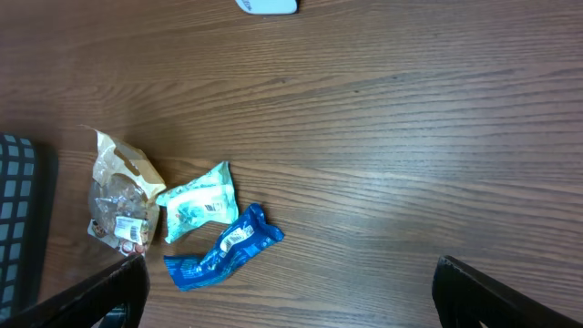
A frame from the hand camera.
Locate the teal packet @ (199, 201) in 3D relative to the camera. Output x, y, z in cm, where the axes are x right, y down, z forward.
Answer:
-12.0, 5.2, 39.4
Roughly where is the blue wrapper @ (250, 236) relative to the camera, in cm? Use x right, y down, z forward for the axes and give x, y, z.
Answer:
-4.8, 9.2, 37.0
